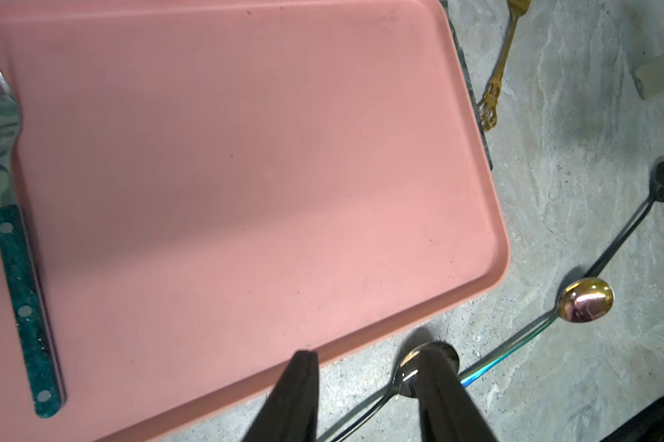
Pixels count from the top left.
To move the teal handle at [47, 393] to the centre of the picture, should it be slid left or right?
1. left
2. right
2
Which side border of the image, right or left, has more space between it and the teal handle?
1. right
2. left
1
